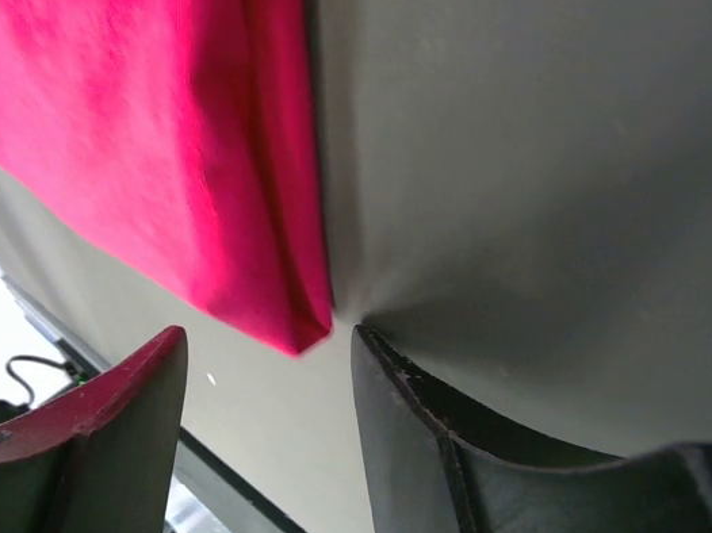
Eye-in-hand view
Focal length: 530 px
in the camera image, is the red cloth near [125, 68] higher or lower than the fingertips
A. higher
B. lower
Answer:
A
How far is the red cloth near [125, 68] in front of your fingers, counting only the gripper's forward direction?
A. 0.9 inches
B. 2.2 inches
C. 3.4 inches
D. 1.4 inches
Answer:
A
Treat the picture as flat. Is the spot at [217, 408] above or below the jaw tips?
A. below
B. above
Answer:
A
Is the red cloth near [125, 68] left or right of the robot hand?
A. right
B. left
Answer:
B
